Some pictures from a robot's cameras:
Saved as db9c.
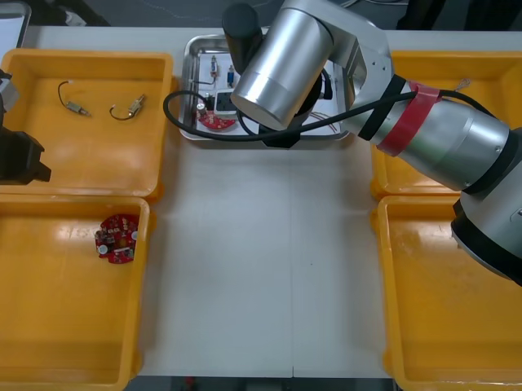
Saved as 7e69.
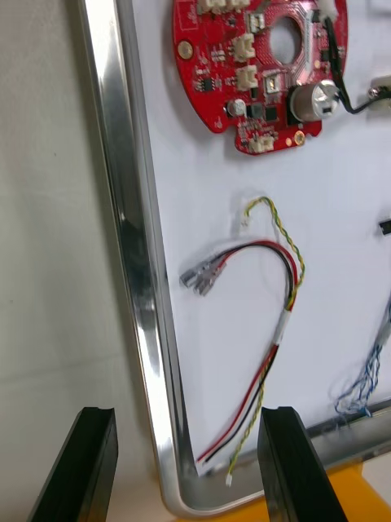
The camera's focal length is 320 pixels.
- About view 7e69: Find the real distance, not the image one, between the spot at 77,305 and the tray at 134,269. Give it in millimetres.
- The spot at 77,305 and the tray at 134,269 sit about 40 mm from each other.
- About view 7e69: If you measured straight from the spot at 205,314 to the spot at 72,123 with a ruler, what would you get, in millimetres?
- Taking depth into account, the spot at 205,314 and the spot at 72,123 are 122 mm apart.
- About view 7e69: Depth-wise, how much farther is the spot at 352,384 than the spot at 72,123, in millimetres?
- How much farther the spot at 352,384 is than the spot at 72,123 from the camera: 116 mm.
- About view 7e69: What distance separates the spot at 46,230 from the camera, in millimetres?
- The depth of the spot at 46,230 is 149 mm.
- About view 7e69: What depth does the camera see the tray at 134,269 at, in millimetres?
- Measured from the camera, the tray at 134,269 is 153 mm away.
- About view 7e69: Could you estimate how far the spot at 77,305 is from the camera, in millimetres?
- The z-distance from the camera to the spot at 77,305 is 166 mm.
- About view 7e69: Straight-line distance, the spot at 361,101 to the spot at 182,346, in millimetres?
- The spot at 182,346 lies at a distance from the spot at 361,101 of about 171 mm.
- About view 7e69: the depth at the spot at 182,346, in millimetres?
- Along the camera's viewing axis, the spot at 182,346 is 194 mm out.
